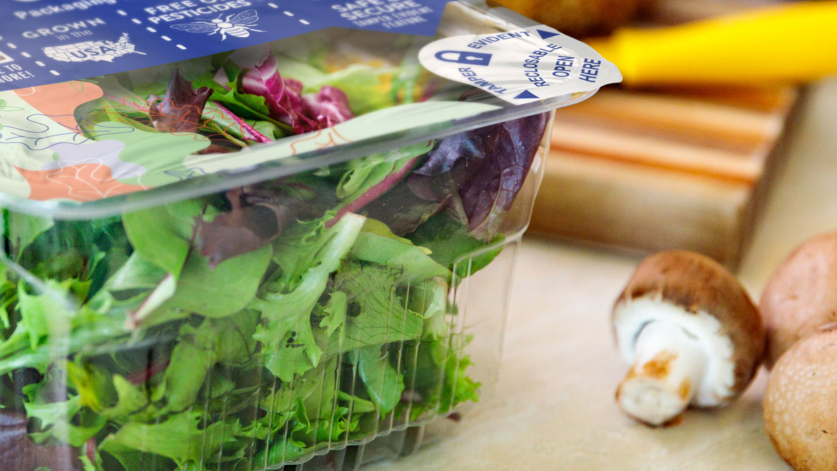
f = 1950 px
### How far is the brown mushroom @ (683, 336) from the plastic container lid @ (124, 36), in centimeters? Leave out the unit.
17.0

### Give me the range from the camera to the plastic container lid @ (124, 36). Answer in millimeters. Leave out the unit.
483

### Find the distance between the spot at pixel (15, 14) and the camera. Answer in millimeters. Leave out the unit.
494

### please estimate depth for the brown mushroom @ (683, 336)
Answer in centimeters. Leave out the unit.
51.5

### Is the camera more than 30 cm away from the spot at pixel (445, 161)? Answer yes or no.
yes

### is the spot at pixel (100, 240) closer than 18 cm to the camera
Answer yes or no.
no

